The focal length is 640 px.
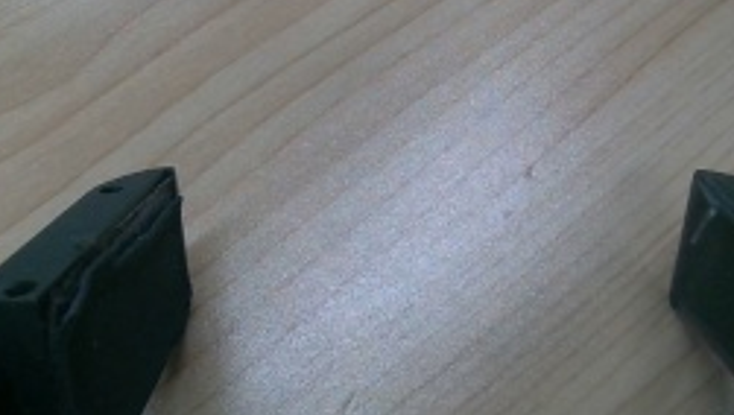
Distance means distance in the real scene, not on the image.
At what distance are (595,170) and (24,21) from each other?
0.116 metres

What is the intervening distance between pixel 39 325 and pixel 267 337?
1.69 inches

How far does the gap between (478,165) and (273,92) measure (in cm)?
4.1

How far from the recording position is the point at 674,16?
0.130 meters

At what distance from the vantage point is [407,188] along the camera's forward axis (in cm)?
11.3

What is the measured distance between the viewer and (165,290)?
0.289 feet

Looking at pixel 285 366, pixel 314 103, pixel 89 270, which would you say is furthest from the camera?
pixel 314 103

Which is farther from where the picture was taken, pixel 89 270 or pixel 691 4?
pixel 691 4

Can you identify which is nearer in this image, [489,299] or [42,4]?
[489,299]

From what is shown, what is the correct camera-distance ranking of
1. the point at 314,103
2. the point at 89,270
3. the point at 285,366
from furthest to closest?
the point at 314,103 → the point at 285,366 → the point at 89,270

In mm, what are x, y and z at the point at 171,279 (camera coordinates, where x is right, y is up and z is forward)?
(-27, -10, 90)

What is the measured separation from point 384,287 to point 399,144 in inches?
1.09

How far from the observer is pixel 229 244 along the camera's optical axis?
109 mm

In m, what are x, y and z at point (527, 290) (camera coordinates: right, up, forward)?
(0.027, -0.014, 0.105)

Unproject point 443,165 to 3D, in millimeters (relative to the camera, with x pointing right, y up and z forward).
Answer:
(14, 8, 115)

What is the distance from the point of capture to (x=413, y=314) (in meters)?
0.104

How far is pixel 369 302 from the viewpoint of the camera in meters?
0.105

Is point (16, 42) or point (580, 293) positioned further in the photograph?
point (16, 42)

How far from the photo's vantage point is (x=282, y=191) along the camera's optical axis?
0.373ft

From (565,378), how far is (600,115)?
0.167 ft

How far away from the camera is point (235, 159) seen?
11.6 cm

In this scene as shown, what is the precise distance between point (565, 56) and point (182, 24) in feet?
0.253

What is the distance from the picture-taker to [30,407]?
0.066m
